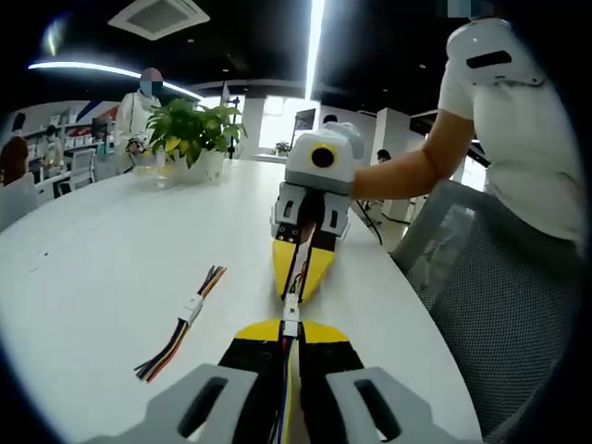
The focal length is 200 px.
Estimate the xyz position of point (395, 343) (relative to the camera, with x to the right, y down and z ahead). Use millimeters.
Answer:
(96, 107, 141)

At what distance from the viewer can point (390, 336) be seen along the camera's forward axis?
0.150 metres

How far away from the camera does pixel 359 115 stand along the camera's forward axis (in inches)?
183.13

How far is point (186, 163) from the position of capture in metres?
0.529

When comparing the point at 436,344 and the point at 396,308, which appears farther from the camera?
the point at 396,308

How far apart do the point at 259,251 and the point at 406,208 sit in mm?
3941

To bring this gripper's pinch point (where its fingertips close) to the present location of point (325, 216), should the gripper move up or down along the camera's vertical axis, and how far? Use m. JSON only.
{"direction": "up", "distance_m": 0.063}

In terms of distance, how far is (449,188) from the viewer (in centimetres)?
23.8

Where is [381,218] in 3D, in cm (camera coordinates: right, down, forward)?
(168.8, -19.6, 346.5)

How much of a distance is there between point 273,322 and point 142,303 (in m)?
0.141

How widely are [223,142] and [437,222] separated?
0.669m

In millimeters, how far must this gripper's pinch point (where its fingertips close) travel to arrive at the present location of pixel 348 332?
75

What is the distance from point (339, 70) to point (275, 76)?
1573 mm

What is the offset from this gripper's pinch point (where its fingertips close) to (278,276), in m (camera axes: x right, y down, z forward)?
(-0.009, -0.013, 0.028)

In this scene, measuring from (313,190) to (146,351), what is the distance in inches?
9.03

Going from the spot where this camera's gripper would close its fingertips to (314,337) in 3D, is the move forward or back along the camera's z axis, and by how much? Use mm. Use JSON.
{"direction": "back", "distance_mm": 38}

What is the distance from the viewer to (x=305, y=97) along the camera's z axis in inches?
171.90

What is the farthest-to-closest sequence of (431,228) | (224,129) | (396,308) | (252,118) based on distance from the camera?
(252,118), (224,129), (431,228), (396,308)

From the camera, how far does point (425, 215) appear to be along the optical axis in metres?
0.272

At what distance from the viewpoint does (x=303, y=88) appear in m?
4.150

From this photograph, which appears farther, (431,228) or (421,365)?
(431,228)

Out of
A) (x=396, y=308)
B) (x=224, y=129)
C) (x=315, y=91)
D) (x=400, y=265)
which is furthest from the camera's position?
(x=315, y=91)

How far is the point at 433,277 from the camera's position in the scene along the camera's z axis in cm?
22.3

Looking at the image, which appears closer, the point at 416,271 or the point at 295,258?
the point at 295,258

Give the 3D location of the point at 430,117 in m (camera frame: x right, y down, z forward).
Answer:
(3.466, -2.799, 3.406)

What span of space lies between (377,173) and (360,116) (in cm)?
564.2

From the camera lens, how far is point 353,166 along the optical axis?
0.637 ft
